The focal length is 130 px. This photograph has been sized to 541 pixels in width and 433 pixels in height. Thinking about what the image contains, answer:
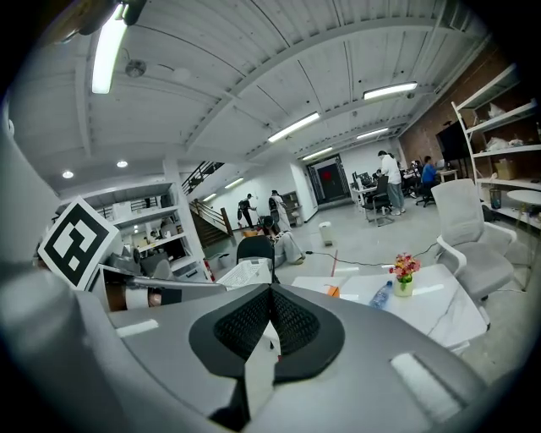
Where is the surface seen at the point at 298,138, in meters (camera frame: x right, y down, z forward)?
(0.891, -2.622, 3.616)

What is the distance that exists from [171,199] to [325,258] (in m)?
2.813

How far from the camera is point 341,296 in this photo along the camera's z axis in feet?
1.909

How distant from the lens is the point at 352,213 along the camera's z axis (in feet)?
12.163

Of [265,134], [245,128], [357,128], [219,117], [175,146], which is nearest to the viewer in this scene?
[219,117]

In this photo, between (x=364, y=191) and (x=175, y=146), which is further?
(x=364, y=191)

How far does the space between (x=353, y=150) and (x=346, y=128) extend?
1457mm

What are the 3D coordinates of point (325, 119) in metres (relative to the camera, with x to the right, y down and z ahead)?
(1.318, -2.418, 2.454)

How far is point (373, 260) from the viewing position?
1.316 metres

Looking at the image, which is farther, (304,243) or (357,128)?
(357,128)

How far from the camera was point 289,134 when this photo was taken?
277.2 centimetres

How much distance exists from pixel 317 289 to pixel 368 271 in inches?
37.78

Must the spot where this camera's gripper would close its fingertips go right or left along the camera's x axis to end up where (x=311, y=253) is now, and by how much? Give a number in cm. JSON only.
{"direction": "right", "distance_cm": 71.4}

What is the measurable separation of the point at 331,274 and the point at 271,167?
169.92 inches

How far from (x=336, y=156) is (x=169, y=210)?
602.7 cm

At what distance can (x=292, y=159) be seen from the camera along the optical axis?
185.44 inches

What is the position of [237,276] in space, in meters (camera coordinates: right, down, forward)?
(-0.269, 0.444, 0.949)

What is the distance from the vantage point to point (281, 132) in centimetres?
236.2

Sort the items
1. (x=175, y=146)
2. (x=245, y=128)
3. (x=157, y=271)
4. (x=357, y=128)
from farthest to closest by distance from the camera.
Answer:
1. (x=357, y=128)
2. (x=245, y=128)
3. (x=175, y=146)
4. (x=157, y=271)

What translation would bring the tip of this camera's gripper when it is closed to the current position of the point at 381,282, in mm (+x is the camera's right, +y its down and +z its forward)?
(622, 290, 427)

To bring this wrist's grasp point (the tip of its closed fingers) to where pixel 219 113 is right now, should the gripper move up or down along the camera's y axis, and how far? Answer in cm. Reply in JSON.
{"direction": "up", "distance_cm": 171.1}

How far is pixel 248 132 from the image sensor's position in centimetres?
265.9

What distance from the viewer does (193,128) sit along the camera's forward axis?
191.3cm

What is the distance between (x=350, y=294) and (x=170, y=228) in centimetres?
223.6

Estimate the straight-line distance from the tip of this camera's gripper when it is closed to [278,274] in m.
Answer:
1.872

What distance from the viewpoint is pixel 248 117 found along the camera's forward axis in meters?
2.165

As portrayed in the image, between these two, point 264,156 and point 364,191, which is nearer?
point 364,191
